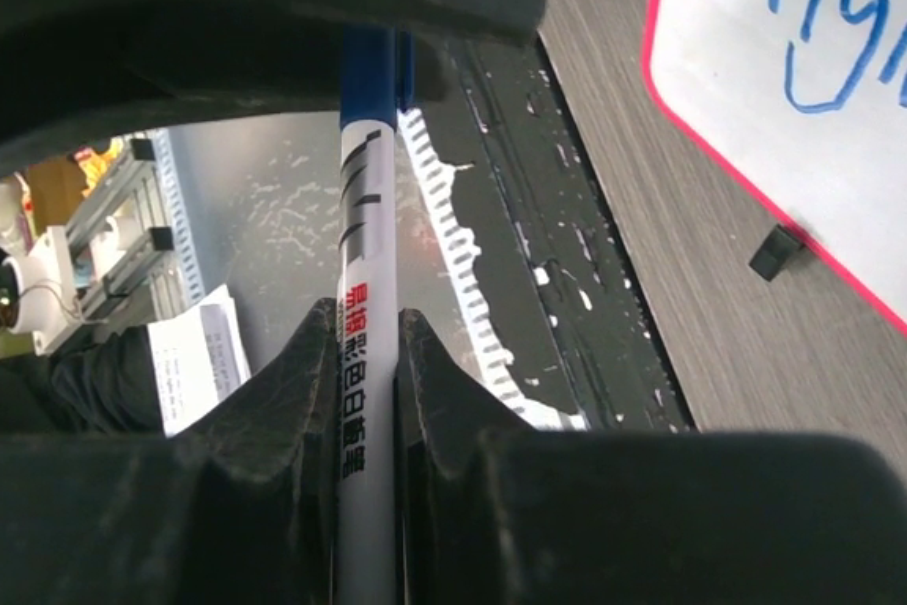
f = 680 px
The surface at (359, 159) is 12 inches above the table.
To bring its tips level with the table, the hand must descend 11 inches.
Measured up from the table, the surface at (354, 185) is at 12 inches.
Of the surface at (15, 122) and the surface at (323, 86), the surface at (323, 86) is lower.
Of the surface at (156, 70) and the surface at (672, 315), the surface at (156, 70) is higher.
